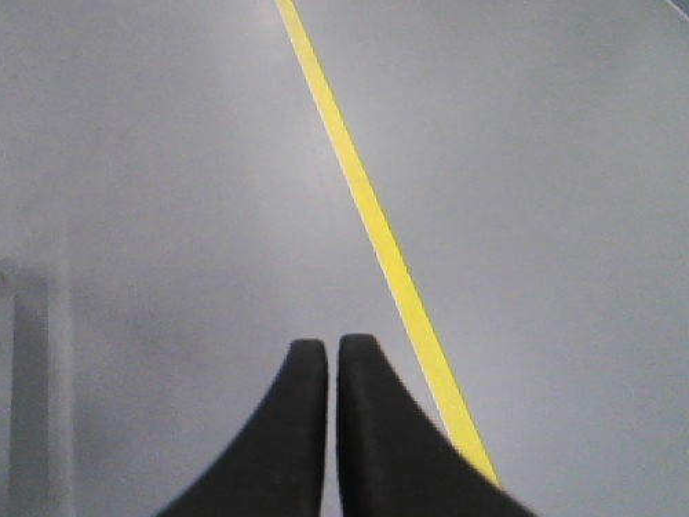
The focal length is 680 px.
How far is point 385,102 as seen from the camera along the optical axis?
1807 mm

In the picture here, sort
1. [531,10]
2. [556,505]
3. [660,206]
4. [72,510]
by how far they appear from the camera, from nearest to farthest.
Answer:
1. [72,510]
2. [556,505]
3. [660,206]
4. [531,10]

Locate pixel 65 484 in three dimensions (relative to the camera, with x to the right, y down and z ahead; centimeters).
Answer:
(-43.1, 34.8, 107.8)

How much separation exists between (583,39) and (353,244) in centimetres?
123.2

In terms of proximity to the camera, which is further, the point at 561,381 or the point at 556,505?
the point at 561,381

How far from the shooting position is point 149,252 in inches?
54.07

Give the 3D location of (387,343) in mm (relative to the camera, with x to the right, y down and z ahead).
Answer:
(83, 164, 1325)

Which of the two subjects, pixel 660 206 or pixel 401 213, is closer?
pixel 401 213

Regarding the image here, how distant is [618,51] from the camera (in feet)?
7.079

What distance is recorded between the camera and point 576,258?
1.548 meters

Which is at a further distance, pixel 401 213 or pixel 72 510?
pixel 401 213

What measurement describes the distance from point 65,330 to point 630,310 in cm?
113.5

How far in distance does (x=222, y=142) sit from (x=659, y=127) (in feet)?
4.014

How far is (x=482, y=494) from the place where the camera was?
0.077m

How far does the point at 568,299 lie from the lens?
4.817 feet

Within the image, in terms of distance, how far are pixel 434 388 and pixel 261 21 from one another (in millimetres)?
1228

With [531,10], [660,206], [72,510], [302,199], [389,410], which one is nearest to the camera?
[389,410]

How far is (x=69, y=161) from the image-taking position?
58.85 inches

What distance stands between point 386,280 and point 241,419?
42.2cm

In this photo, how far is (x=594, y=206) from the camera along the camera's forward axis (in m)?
1.669

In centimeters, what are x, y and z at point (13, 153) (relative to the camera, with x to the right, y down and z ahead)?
(-73.0, -23.1, 148.4)

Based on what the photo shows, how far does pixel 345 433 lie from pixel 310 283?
1289 millimetres

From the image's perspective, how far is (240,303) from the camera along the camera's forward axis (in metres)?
1.330
